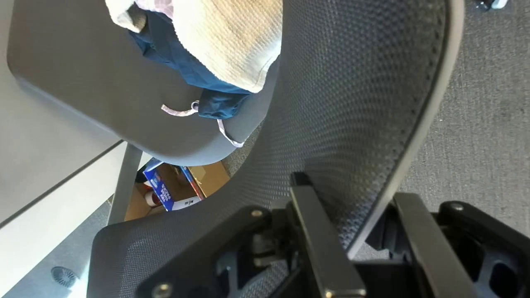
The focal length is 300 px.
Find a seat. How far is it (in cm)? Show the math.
Location: (76, 61)
Opposite edges: (12, 17), (217, 125)
Apparent size = √((217 − 12)² + (125 − 17)²) = 232 px
Physical size ≈ 42.3 cm
Distance from the camera = focal length × physical size ÷ apparent size = 300 × 42.3 ÷ 232 = 54.7 cm
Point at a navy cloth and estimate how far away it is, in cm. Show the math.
Location: (159, 44)
Opposite edges: (142, 28), (235, 113)
Apparent size = √((235 − 142)² + (113 − 28)²) = 126 px
Physical size ≈ 19.1 cm
Distance from the camera = focal length × physical size ÷ apparent size = 300 × 19.1 ÷ 126 = 45.5 cm
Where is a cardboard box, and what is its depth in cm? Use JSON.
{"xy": [210, 176], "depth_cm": 134.2}
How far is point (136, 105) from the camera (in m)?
0.586
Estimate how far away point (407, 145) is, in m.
0.116
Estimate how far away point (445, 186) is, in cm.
138.7
